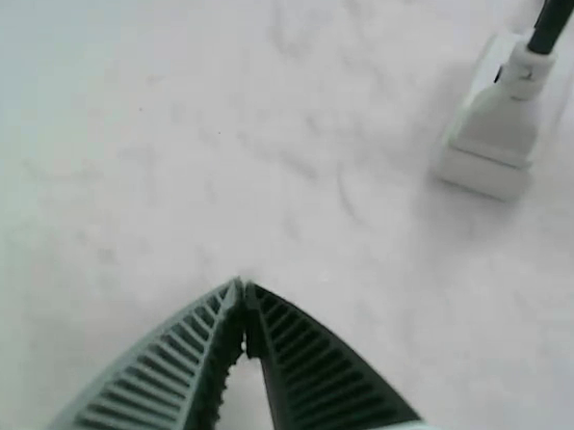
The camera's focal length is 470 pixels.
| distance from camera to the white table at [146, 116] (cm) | 19.5 |
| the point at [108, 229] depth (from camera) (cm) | 18.4 |
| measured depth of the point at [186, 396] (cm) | 8.7 |
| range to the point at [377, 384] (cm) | 9.1 |
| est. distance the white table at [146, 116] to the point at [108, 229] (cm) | 5.0 |
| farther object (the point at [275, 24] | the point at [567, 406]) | point at [275, 24] |
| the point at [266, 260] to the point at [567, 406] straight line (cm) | 9.9 |
